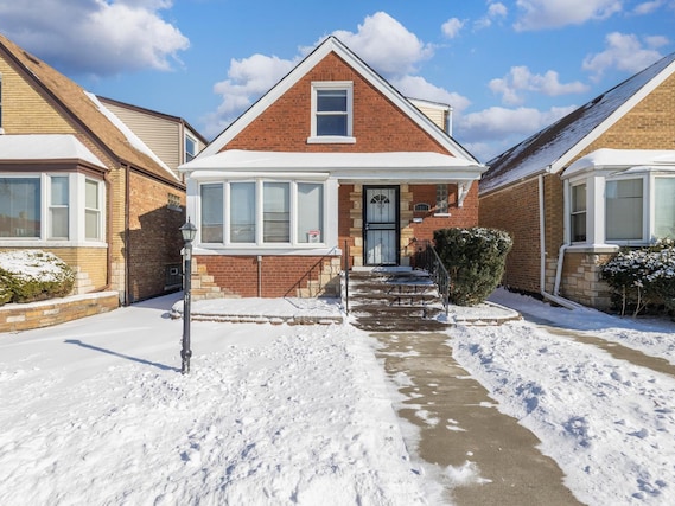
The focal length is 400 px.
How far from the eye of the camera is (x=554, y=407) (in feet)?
14.7

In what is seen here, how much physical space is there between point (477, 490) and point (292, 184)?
8.70 metres

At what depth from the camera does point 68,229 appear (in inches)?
417

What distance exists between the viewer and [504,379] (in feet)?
17.9

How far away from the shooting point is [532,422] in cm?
424

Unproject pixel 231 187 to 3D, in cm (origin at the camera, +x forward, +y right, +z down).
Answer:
(1079, -284, -175)

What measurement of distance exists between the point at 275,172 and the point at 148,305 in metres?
5.36

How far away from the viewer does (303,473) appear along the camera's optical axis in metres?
3.16

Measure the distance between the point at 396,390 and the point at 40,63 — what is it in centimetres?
1537

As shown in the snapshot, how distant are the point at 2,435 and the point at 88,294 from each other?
7365 millimetres

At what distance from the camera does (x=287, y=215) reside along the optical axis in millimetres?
10818

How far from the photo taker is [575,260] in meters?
11.5

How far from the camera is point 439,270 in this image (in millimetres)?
10098

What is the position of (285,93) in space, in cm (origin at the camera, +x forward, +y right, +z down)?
(1174, -153, -468)

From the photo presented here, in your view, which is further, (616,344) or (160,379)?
(616,344)

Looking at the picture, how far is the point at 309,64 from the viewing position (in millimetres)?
11786

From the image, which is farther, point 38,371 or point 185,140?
point 185,140

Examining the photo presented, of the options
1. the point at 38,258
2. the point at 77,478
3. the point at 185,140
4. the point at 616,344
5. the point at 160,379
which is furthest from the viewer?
the point at 185,140

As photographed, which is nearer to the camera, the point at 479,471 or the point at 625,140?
the point at 479,471

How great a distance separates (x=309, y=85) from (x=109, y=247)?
7.46 meters

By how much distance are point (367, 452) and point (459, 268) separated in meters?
7.22

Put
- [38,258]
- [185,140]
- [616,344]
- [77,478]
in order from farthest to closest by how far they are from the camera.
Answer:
[185,140] → [38,258] → [616,344] → [77,478]

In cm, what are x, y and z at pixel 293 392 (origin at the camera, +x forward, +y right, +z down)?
(488, -53, 169)
